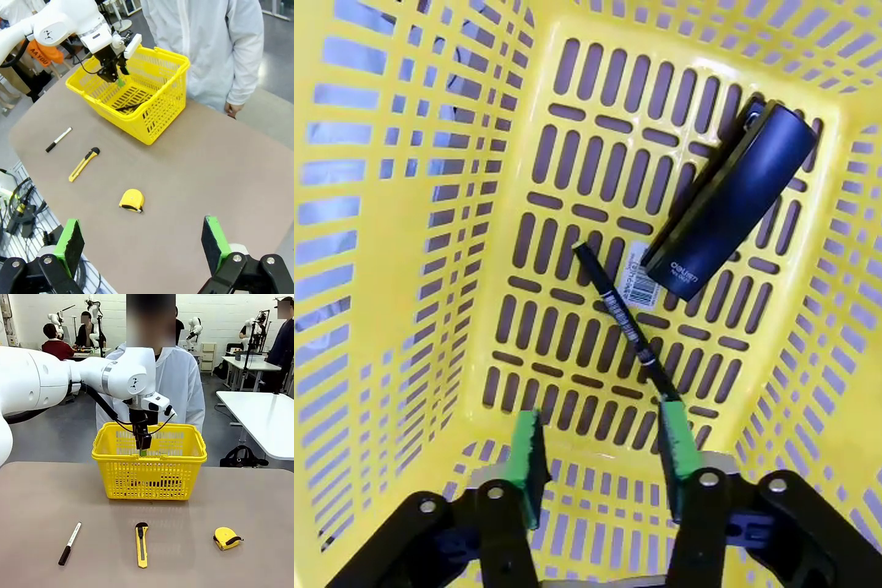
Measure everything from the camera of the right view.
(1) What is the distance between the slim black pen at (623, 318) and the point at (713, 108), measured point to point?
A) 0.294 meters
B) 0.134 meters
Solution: B
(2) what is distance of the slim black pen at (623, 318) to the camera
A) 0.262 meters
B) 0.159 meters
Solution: A
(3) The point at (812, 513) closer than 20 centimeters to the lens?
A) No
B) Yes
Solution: B
